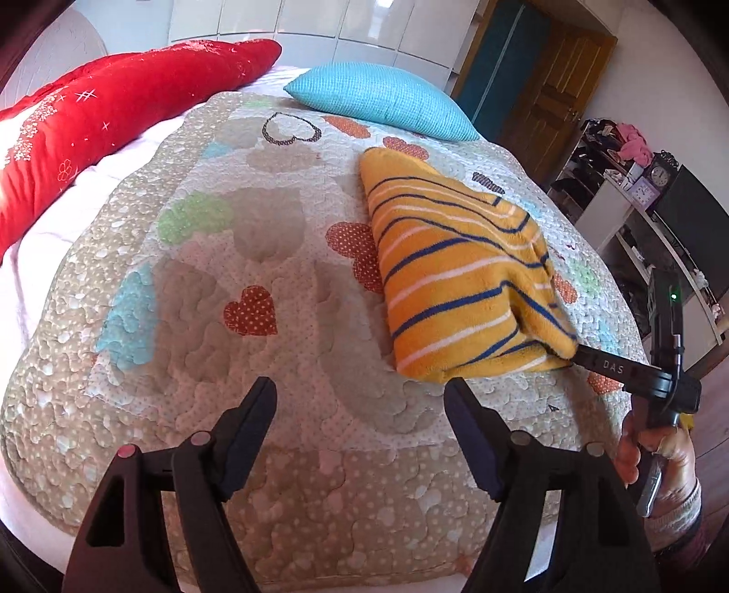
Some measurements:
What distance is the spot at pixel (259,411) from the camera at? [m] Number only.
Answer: 0.092
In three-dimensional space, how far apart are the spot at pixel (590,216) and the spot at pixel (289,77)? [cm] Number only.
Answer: 179.5
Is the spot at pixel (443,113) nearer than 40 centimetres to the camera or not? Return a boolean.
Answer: False
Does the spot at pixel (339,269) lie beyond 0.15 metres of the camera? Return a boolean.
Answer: True
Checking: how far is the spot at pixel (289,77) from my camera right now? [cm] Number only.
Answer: 79.2
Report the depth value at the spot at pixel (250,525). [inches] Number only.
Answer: 4.3
